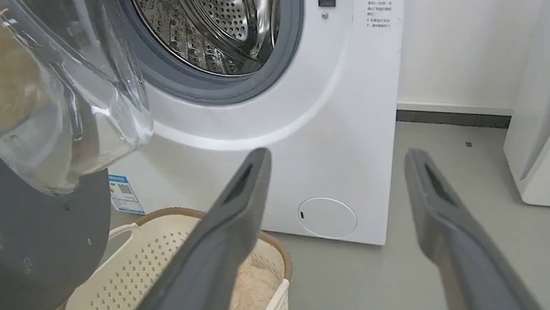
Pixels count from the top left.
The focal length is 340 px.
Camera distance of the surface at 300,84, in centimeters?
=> 51.1 centimeters
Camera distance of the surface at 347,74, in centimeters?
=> 45.4 centimeters
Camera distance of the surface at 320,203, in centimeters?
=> 62.6 centimeters
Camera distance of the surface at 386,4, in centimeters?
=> 38.1 centimeters
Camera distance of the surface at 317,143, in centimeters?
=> 54.3 centimeters
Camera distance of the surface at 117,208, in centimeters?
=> 83.8 centimeters
